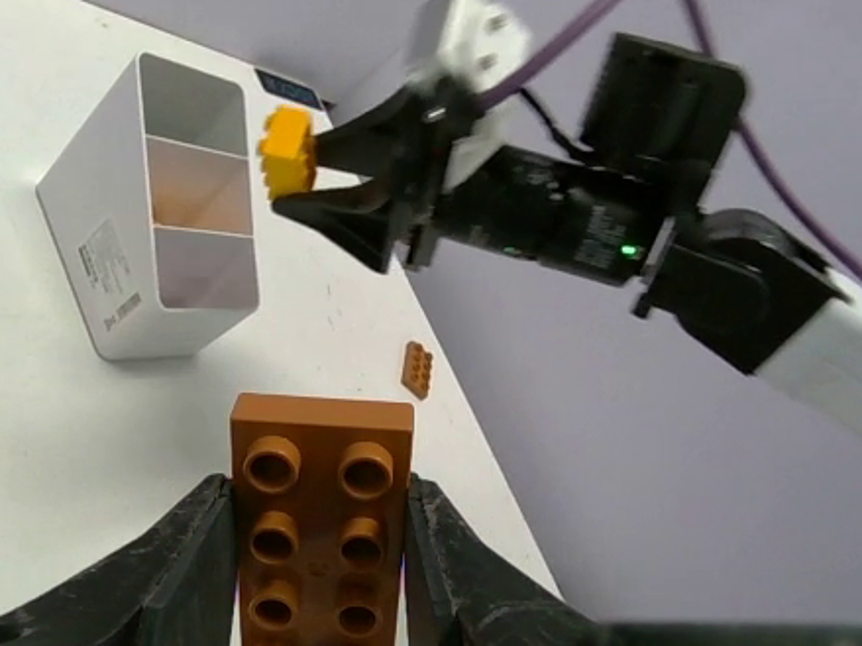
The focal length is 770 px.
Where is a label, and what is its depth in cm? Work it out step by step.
Position in the image: (110, 275)
Edge pixels: (94, 234), (124, 318)
Span in the image = sqrt((124 - 94)**2 + (318 - 234)**2) = 89 px
Actual span ~ 6.0 cm
Depth = focal length * actual span / span in the image = 770 * 6.0 / 89 = 51.9 cm
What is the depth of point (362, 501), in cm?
13.7
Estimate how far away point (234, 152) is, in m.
0.55
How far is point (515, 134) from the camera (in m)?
0.88
